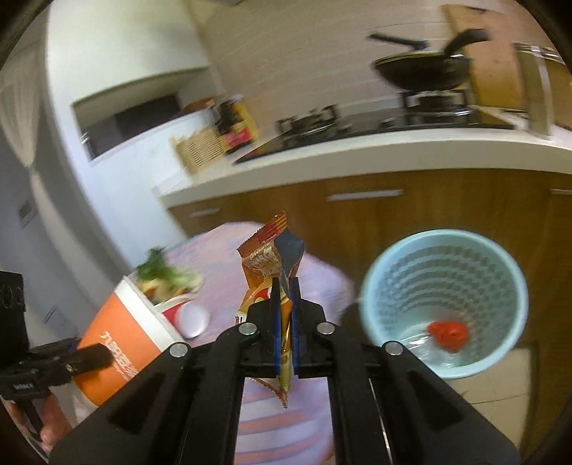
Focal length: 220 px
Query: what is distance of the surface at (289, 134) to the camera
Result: About 0.65 m
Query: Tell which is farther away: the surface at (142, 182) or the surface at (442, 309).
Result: The surface at (142, 182)
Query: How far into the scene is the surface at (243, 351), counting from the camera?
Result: About 0.07 m
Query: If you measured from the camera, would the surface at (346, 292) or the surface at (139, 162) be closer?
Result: The surface at (346, 292)
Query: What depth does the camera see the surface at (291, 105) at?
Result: About 0.89 m
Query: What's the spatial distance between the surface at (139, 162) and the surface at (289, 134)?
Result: About 0.54 m
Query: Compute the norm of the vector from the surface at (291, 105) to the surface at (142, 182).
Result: About 0.71 m
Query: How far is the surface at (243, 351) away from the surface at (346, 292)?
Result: About 0.32 m
